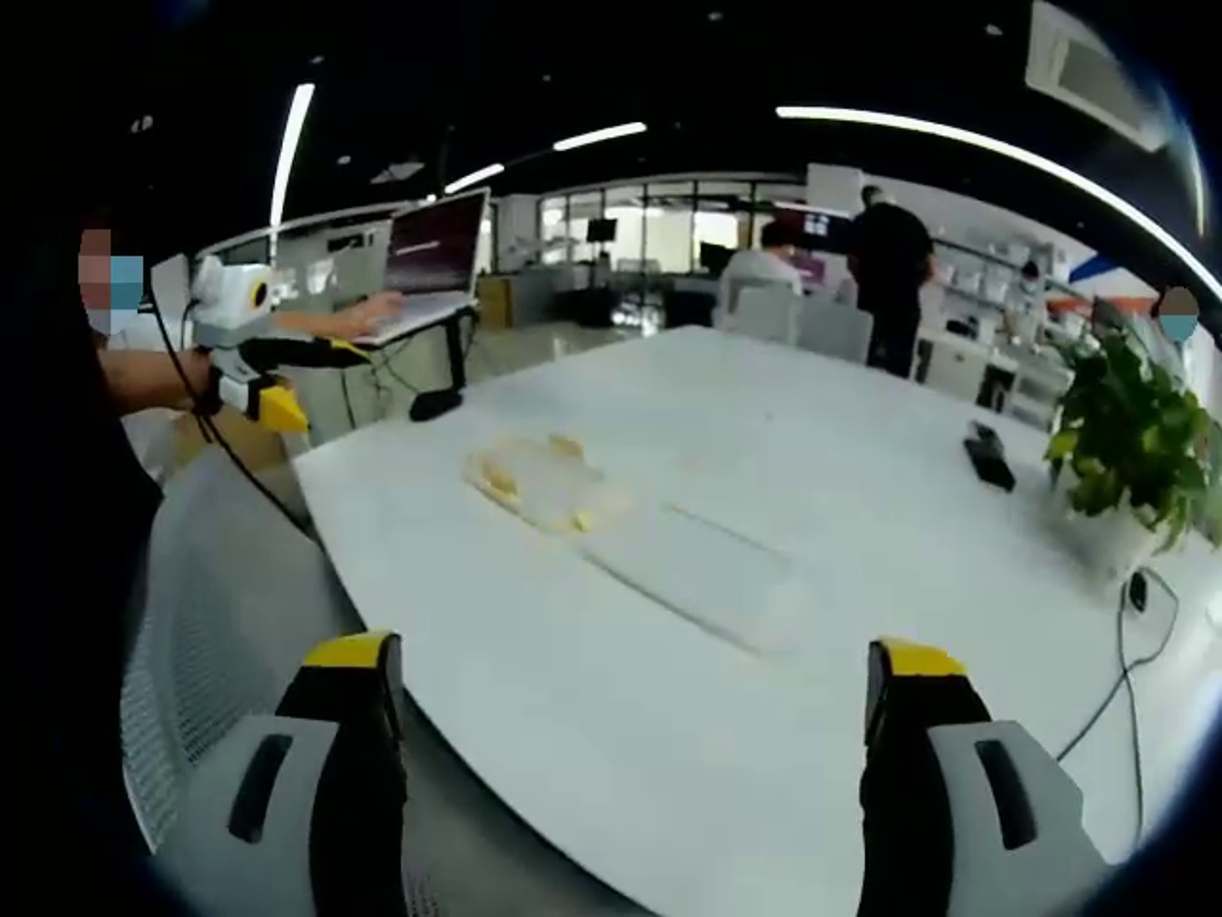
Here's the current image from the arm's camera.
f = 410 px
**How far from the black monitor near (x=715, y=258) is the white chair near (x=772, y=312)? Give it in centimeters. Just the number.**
425.7

